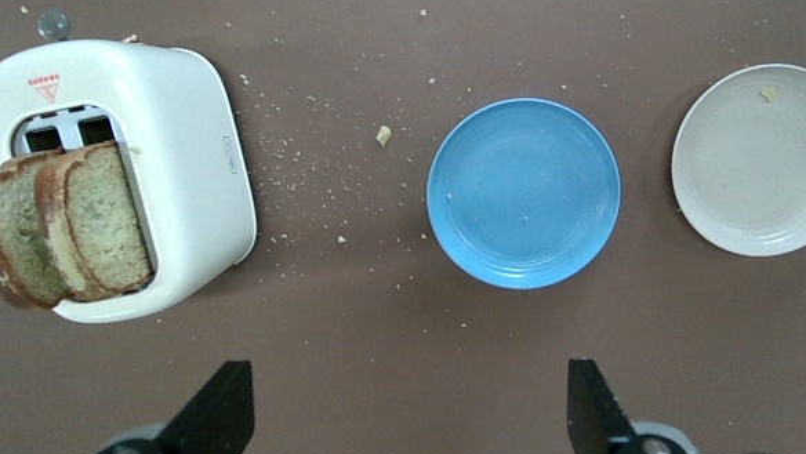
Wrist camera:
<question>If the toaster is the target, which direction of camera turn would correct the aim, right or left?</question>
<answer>left</answer>
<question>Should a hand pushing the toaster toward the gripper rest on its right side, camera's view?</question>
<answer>no</answer>
